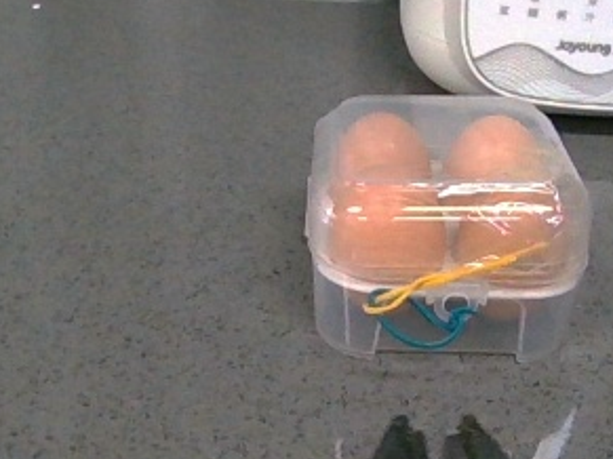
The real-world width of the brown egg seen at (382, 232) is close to 4 cm.
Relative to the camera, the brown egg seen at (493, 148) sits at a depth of 33 cm.
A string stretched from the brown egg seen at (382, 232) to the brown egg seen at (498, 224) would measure 4 cm.
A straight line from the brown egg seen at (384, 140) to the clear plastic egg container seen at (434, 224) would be 6 cm long.
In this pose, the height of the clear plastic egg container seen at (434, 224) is 6 cm.
